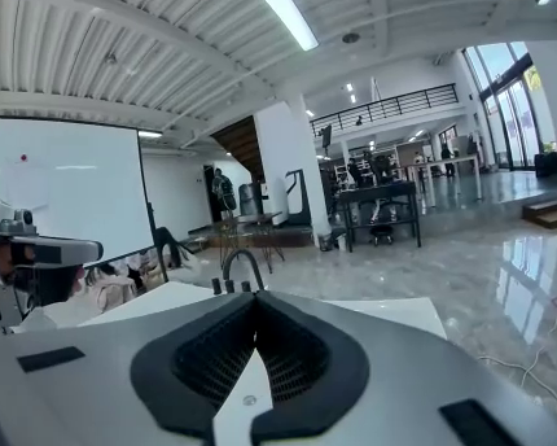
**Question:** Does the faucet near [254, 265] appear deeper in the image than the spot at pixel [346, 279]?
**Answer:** No.

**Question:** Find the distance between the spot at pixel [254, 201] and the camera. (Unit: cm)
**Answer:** The spot at pixel [254, 201] has a depth from the camera of 496.0 cm.

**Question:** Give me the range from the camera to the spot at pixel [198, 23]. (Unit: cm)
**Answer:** The spot at pixel [198, 23] is at a depth of 127.9 cm.

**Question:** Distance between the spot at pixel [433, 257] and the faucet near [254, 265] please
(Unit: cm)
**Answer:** A straight line from the spot at pixel [433, 257] to the faucet near [254, 265] would be 226.4 cm long.

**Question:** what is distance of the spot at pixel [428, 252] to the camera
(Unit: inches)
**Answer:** From where the picture was taken, the spot at pixel [428, 252] is about 86.7 in away.

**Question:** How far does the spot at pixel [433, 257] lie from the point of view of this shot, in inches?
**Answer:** The distance between the lens and the spot at pixel [433, 257] is 80.6 in.

